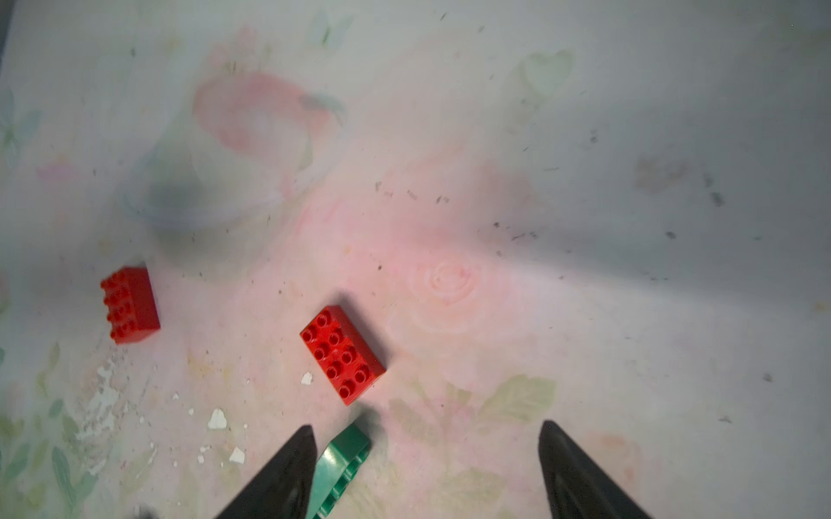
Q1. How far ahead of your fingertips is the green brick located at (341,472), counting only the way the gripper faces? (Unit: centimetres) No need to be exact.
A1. 6

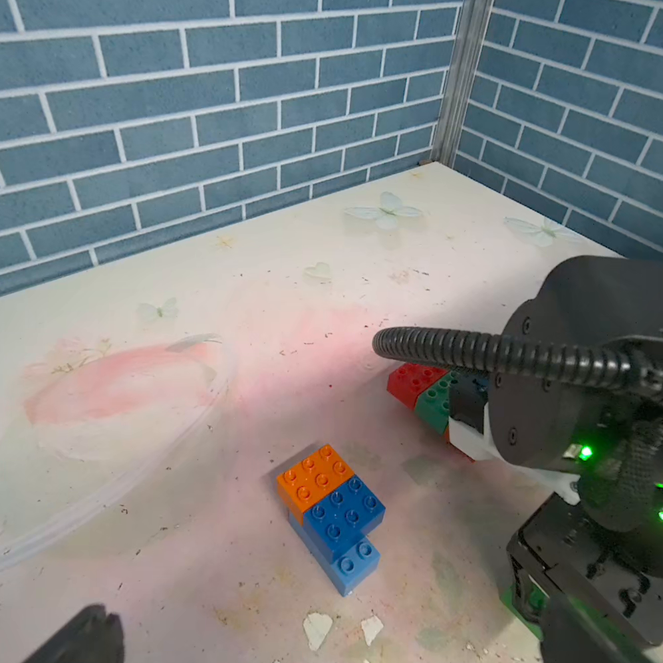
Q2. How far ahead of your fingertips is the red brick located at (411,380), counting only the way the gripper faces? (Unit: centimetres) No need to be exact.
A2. 27

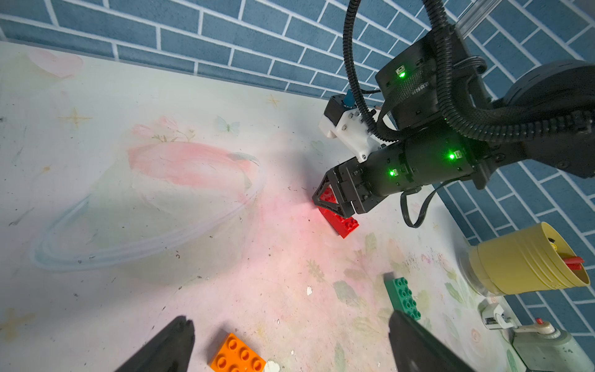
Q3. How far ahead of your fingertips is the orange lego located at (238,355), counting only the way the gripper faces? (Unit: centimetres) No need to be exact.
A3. 6

